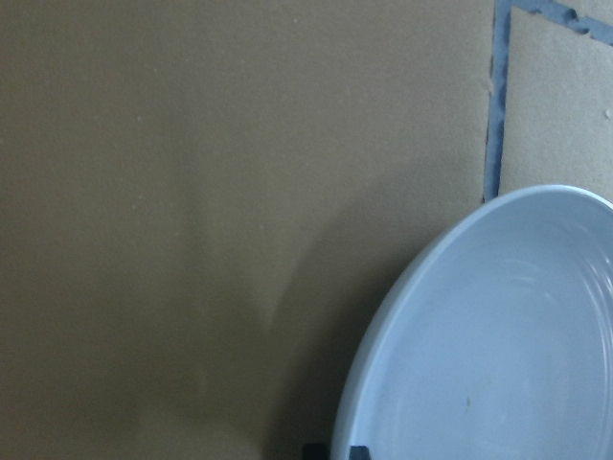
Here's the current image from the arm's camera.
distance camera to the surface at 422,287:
17.1 centimeters
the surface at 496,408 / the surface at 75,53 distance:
20.9 centimeters
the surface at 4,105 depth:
11.5 centimeters
